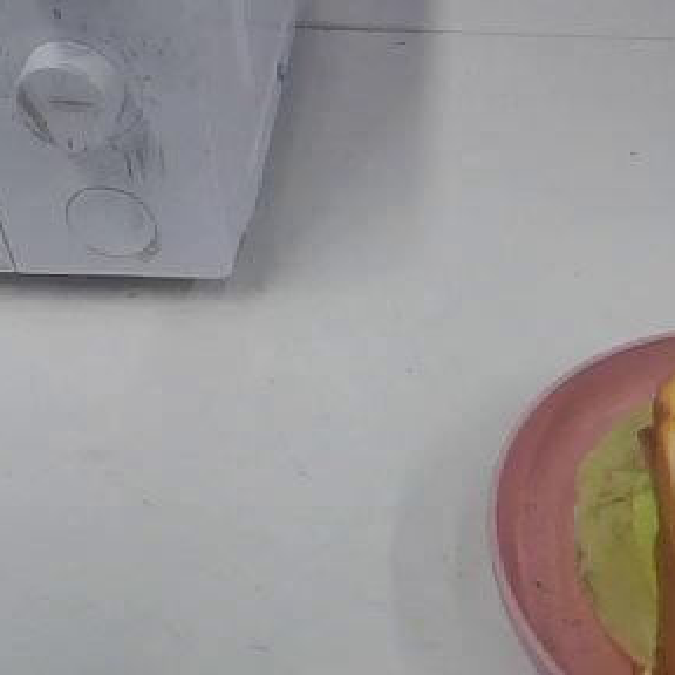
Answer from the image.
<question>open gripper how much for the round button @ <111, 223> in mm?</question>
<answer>Approximately 35 millimeters</answer>
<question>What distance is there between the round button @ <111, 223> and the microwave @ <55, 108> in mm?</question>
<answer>Approximately 66 millimeters</answer>
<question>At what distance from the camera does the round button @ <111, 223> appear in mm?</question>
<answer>Approximately 492 millimeters</answer>
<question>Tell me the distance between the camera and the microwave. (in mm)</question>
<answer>Approximately 433 millimeters</answer>
